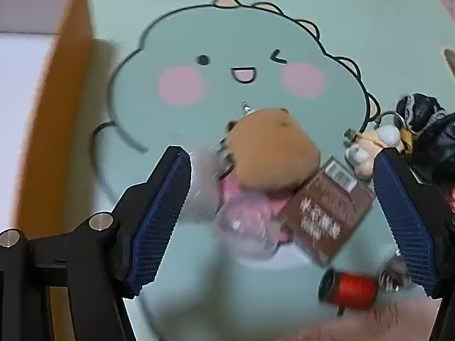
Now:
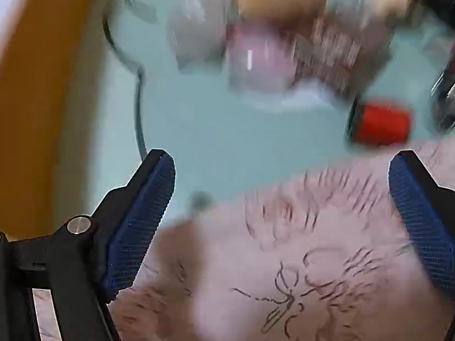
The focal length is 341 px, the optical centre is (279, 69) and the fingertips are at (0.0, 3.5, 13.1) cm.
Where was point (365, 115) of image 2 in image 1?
[339, 282]
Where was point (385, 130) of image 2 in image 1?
[355, 295]
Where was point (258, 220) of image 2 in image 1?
out of view
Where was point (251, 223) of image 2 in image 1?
out of view
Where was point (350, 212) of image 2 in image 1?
out of view
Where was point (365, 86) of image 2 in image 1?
[342, 246]
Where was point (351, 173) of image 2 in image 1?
[321, 340]
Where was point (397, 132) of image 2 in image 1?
[366, 296]
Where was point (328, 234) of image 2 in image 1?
out of view
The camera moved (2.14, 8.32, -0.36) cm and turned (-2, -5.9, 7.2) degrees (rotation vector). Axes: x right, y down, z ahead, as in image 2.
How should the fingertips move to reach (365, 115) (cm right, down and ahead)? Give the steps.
In image 1: (339, 282)
Lens distortion: too large to triangulate
Estimated depth ≈ 15.3 cm
Right of the camera = (x - centre x) * depth / focal length = (365 - 279) * 15.3 / 341 = 3.9 cm
Down from the camera = (y - centre y) * depth / focal length = (115 - 69) * 15.3 / 341 = 2.1 cm
From the fingertips = (right, down, depth) - fingertips = (3.9, 2.1, 15.3) - (0.0, 3.5, 13.1) = (3.9, -1.4, 2.2) cm
Would closing now pinch that exact spot? no
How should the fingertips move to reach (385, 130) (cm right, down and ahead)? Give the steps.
In image 1: (355, 295)
Lens distortion: too large to triangulate
Estimated depth ≈ 15.2 cm
Right of the camera ≈ 5.0 cm
Down from the camera ≈ 2.8 cm
From the fingertips = (right, down, depth) - fingertips = (5.0, 2.8, 15.2) - (0.0, 3.5, 13.1) = (5.0, -0.7, 2.1) cm
Would closing now pinch that exact spot? no
